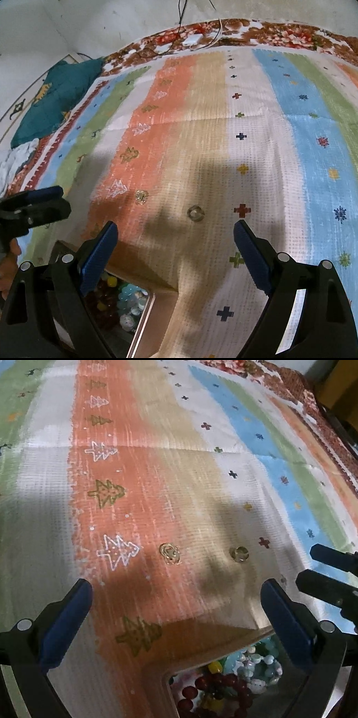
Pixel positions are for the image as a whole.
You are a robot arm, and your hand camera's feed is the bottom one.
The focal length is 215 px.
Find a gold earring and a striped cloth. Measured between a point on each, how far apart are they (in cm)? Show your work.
Gold earring: at (170, 554), depth ~ 21.7 cm
Striped cloth: at (137, 450), depth ~ 27.4 cm
Difference across the image ~ 13.7 cm
Depth difference = 27.4 - 21.7 = 5.7 cm
Total distance = sqrt(difference across the image**2 + depth difference**2) = sqrt(13.7**2 + 5.7**2) = 14.8 cm
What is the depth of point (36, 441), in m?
0.220
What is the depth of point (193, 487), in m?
0.275
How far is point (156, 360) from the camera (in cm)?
47.0
